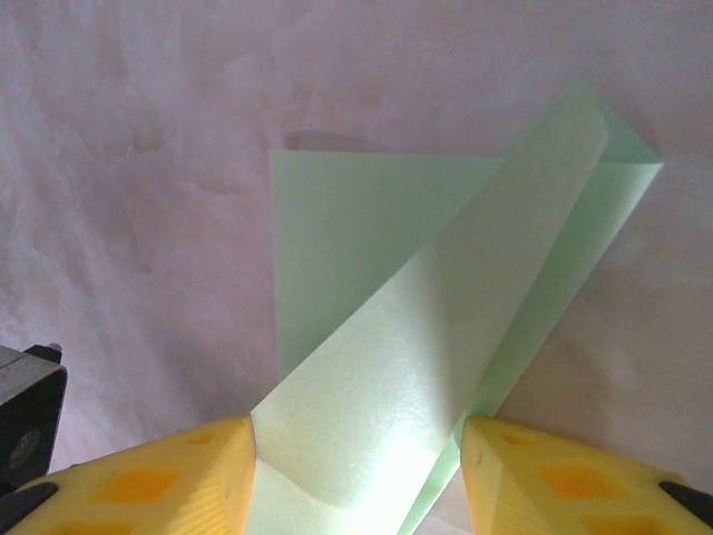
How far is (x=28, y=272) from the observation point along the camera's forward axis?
0.248m

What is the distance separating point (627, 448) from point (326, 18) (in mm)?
103

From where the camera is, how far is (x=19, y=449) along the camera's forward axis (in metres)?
0.117

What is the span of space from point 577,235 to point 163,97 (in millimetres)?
125

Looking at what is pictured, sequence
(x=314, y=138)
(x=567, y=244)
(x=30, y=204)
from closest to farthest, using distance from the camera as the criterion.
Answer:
(x=567, y=244)
(x=314, y=138)
(x=30, y=204)

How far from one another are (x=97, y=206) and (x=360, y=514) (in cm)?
15.4

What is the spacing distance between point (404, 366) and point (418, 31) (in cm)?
6.9

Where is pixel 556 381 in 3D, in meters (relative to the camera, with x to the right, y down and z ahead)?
(0.037, 0.020, 0.081)

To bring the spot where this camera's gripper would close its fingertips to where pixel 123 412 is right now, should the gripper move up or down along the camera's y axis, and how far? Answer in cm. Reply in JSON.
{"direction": "down", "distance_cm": 3.2}

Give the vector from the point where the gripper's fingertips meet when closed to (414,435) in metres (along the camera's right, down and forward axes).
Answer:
(0.013, 0.002, 0.007)

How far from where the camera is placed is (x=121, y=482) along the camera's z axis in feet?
0.223

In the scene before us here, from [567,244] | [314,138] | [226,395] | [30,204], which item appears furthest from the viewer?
[30,204]

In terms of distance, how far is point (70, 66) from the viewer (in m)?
0.165

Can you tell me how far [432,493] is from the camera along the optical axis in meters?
0.103

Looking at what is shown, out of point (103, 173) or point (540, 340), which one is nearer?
point (540, 340)

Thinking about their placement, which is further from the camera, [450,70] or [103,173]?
[103,173]

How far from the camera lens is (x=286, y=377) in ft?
0.401

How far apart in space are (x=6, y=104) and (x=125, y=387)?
151mm

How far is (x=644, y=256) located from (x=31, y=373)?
14.3 centimetres

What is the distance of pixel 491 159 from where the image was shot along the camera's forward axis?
7.8 cm

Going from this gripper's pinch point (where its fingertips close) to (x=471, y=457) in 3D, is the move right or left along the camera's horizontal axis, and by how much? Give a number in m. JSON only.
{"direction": "right", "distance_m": 0.022}

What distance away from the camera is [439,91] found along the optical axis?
83 millimetres

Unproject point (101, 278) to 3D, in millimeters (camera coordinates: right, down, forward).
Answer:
(-111, 3, 190)

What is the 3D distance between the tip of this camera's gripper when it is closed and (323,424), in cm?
2.6

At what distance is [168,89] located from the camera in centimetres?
13.2

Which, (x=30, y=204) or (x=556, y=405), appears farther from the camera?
(x=30, y=204)

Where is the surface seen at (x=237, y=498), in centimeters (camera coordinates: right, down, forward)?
(-2.2, 4.2, 8.1)
